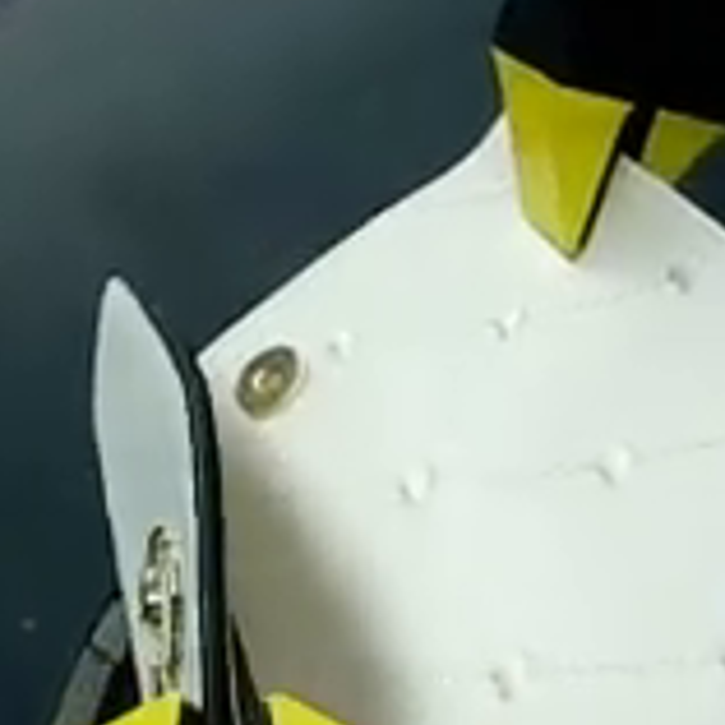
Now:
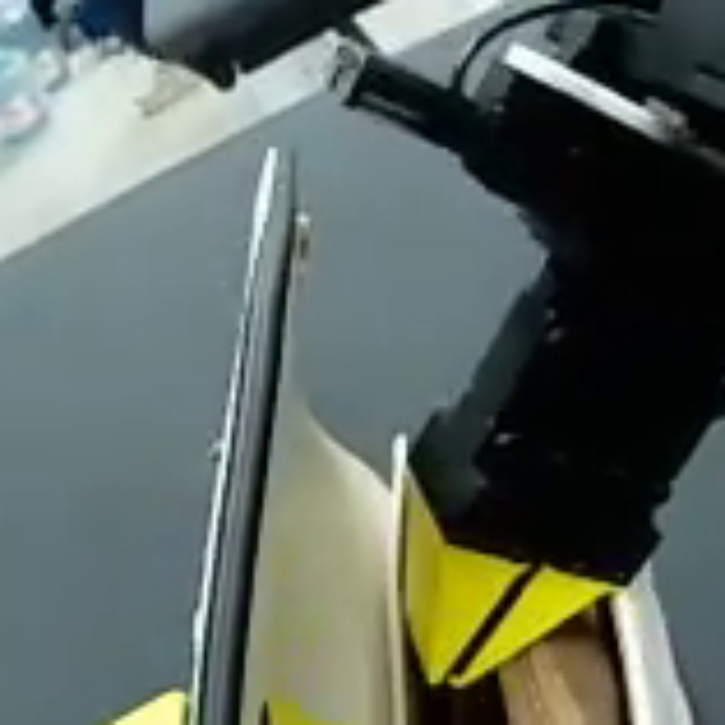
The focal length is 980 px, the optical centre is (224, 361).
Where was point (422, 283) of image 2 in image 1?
[229, 33]
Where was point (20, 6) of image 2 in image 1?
out of view
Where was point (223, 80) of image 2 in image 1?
out of view
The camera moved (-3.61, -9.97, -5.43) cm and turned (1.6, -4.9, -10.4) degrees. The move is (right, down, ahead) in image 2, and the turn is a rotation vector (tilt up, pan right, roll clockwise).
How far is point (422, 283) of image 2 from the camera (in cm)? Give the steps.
Same point in image 1: (229, 33)
Lens distortion: too large to triangulate
Depth by eye ≈ 51.7 cm
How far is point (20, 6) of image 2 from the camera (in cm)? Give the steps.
Same point in image 1: out of view, so can't triangulate
Depth by eye ≈ 406.6 cm
